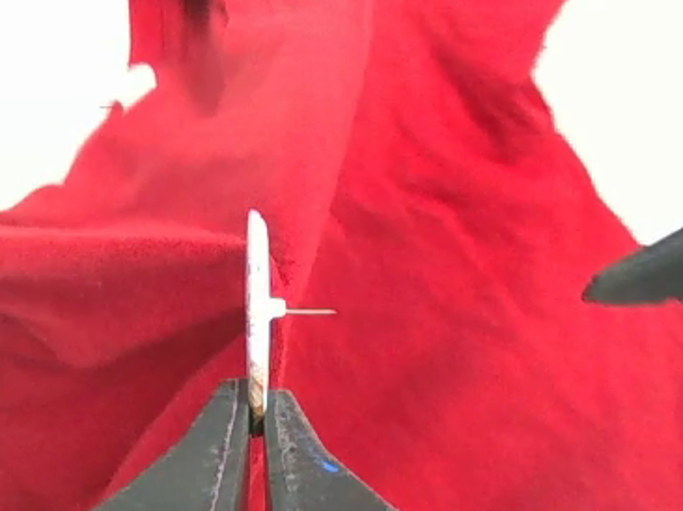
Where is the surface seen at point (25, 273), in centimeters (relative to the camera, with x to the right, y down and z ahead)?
(-9.2, 0.5, 20.4)

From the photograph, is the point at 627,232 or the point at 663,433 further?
the point at 627,232

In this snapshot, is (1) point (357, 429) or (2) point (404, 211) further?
(2) point (404, 211)

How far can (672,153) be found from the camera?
0.515 m

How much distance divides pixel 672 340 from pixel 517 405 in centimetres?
12.7

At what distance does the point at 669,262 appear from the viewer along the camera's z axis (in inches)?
8.98

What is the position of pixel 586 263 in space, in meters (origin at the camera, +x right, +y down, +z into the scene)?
(0.139, 0.006, 0.434)

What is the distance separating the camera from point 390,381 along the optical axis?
13.80 inches

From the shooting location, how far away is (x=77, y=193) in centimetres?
29.4

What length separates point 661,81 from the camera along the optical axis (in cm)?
53.6

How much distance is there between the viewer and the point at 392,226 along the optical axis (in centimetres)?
38.1

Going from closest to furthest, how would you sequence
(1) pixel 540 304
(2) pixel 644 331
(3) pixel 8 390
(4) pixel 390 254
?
(3) pixel 8 390, (4) pixel 390 254, (1) pixel 540 304, (2) pixel 644 331

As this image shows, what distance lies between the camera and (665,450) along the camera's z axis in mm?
417

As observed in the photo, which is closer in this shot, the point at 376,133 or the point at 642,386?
the point at 376,133

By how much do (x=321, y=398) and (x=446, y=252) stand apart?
110 mm

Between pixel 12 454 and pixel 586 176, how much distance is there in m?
0.361

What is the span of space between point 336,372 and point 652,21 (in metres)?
0.379

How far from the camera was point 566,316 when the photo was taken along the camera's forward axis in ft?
1.363

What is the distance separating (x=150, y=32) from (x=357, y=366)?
185 mm

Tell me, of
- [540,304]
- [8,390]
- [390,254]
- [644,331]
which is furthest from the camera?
[644,331]

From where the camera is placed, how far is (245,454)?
11.2 cm

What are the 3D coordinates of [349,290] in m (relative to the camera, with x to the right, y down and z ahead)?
(0.004, 0.017, 0.357)
